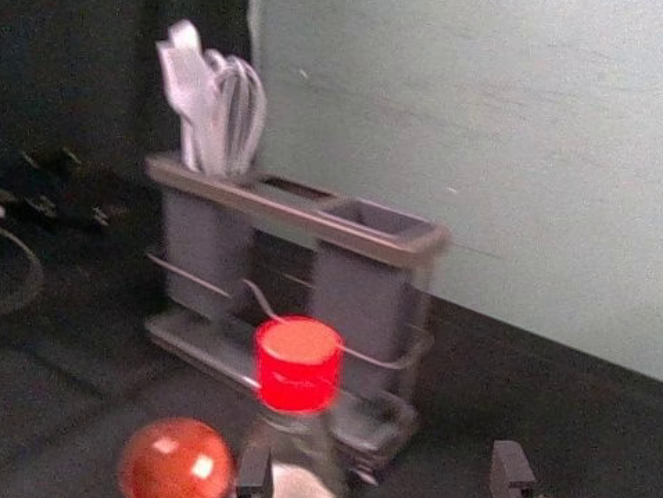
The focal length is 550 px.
Work out how far the spot at x=165, y=415 is from the camera's viewpoint.
Looks like 40.1 centimeters.
Checking: how far is the spot at x=81, y=412 from the spot at x=165, y=415?
Somewhere around 5.9 centimeters.
Let me know the depth of the spot at x=291, y=132.
Somewhere near 103.8 centimeters.
What's the camera's distance to the spot at x=634, y=226?
That's 75.0 centimeters.
How far is the spot at x=634, y=226 away from the spot at x=294, y=119?
Estimated: 60.3 centimeters.
